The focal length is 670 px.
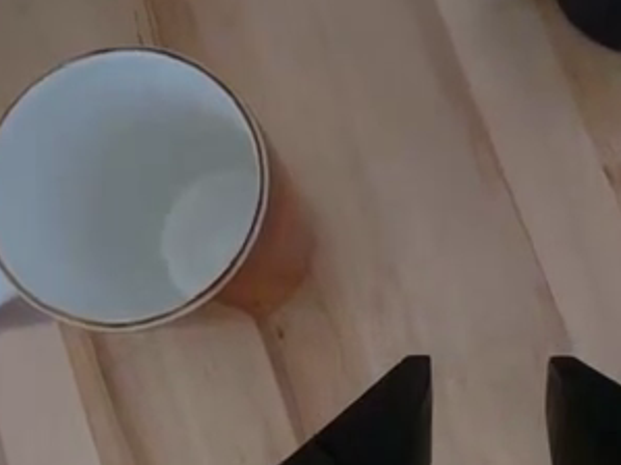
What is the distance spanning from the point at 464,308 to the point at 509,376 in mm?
39

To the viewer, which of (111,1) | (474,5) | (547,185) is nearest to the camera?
(547,185)

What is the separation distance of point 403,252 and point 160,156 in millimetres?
133

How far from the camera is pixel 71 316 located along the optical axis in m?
0.23

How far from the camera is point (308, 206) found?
337mm

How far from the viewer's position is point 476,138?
0.33 meters

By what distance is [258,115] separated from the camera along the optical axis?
0.35 meters

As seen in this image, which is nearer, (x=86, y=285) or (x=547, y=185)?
(x=86, y=285)

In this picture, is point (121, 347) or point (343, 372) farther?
point (121, 347)

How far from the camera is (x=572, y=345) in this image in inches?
11.71

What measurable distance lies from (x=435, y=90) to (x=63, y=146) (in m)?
0.18

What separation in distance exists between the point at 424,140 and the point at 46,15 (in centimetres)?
20.9

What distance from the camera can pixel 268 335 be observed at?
329 millimetres

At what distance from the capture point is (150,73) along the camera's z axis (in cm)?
23.6

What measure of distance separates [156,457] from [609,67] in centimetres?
29.0

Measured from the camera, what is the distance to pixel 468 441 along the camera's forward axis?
29.9 centimetres

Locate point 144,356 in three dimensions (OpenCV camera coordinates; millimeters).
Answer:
(-78, 60, 340)

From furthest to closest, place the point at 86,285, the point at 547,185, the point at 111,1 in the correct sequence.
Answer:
the point at 111,1 → the point at 547,185 → the point at 86,285

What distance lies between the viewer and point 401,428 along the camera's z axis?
7.6 cm

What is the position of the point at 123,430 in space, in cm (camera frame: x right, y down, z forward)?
(-8.7, 9.5, 33.5)

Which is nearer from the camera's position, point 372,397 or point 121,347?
point 372,397

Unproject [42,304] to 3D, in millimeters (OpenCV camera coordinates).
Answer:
(-82, 23, 228)

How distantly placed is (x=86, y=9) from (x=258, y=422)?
9.13 inches
